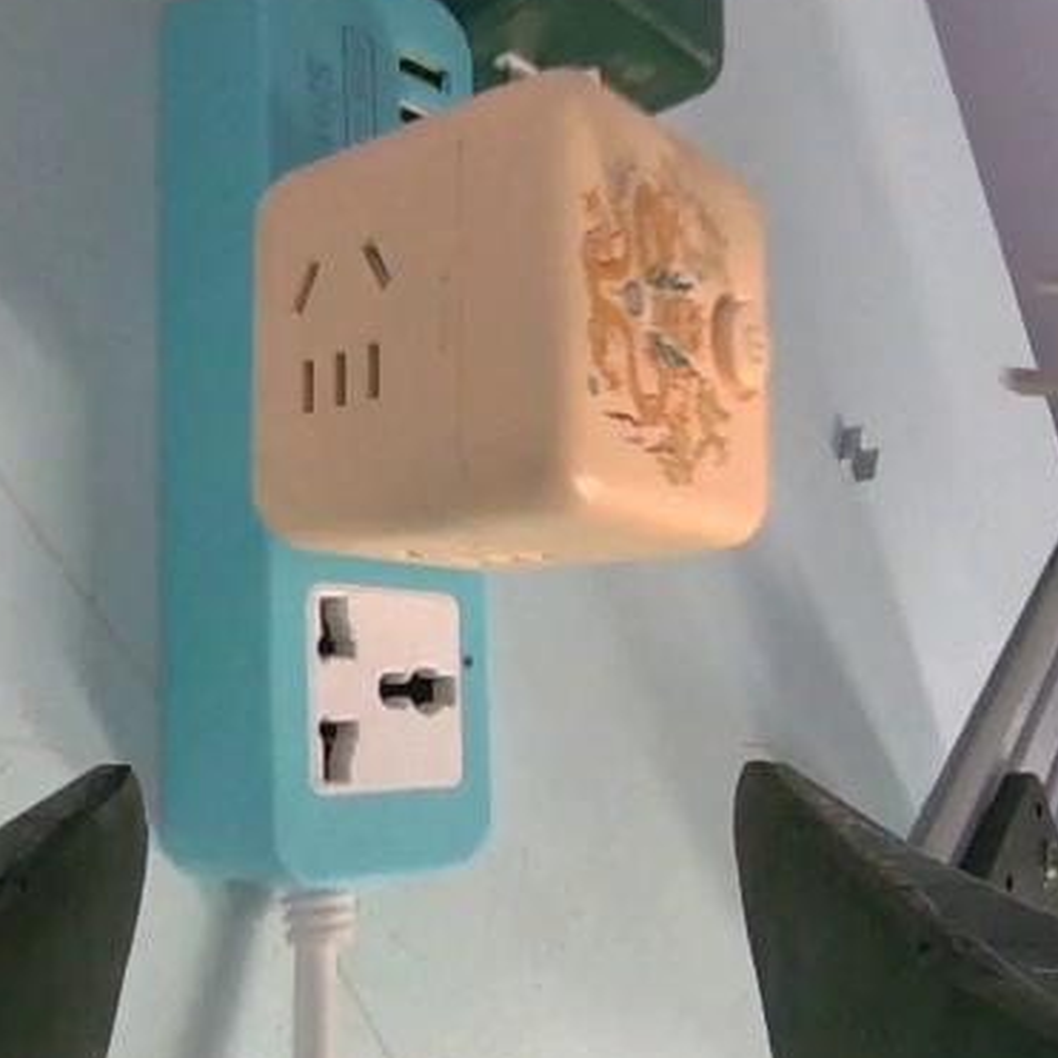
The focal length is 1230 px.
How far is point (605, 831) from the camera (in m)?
0.290
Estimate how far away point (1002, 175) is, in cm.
53.9
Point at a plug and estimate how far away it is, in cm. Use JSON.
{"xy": [514, 278], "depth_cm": 14.8}
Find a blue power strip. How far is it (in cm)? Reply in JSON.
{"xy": [286, 41], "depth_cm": 19.8}
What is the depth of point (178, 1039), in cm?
20.4
